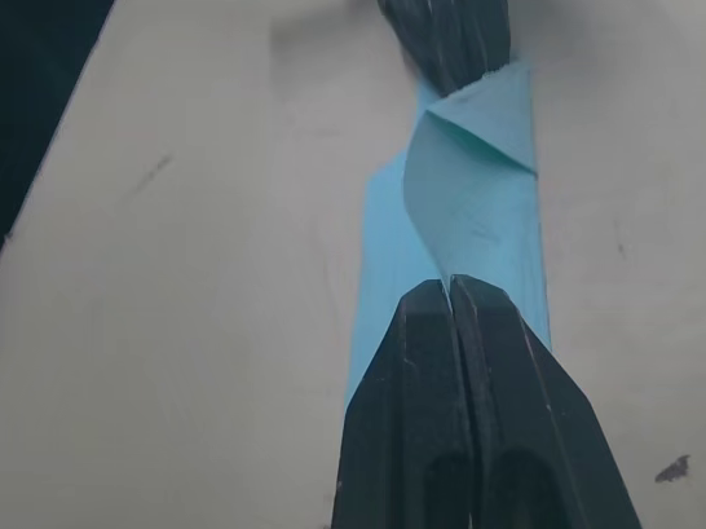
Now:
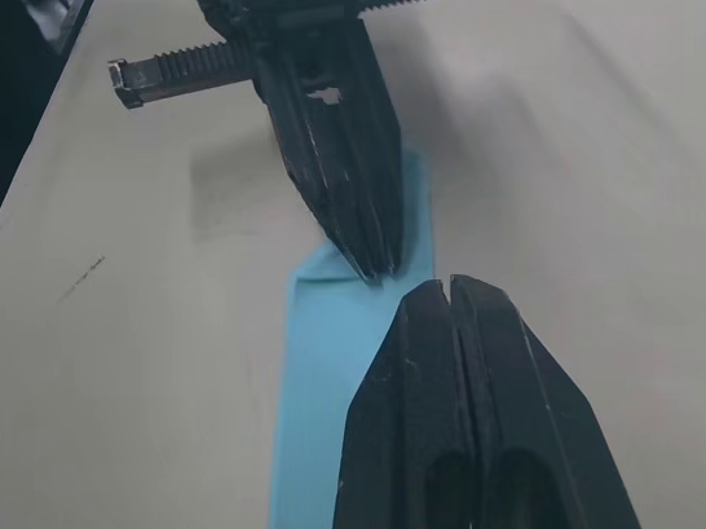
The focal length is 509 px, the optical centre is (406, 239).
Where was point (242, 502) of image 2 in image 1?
[307, 429]
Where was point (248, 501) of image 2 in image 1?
[314, 428]
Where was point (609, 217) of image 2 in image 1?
out of view
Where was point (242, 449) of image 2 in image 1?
[307, 373]
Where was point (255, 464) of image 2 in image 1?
[321, 390]
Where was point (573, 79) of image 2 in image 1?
out of view
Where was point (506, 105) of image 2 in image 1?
[609, 14]
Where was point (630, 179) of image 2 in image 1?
out of view
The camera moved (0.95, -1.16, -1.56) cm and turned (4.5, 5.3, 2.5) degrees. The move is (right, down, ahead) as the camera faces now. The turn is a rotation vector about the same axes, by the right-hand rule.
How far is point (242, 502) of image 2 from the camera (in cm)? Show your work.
Match in image 1: (307, 429)
Lens distortion: small
Without the rotation = (307, 429) rotated by (-4.5, -5.3, -2.5) degrees = (263, 486)
Shift in x = 263 − 242 = 21 px
Pixels from centre = 263 − 406 = -143 px
Depth = (focal length × move right − pixels from centre × move ahead) / shift = (509 × 0.95 − (-143) × (-1.56)) / 21 = (483.55 − 223.08) / 21 = 260.47 / 21 = 12.4 cm
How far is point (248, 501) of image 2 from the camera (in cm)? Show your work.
Match in image 1: (314, 428)
Lens distortion: small
Without the rotation = (314, 428) rotated by (-4.5, -5.3, -2.5) degrees = (270, 485)
Shift in x = 270 − 248 = 22 px
Pixels from centre = 270 − 406 = -136 px
Depth = (focal length × move right − pixels from centre × move ahead) / shift = (509 × 0.95 − (-136) × (-1.56)) / 22 = (483.55 − 212.16) / 22 = 271.39 / 22 = 12.3 cm
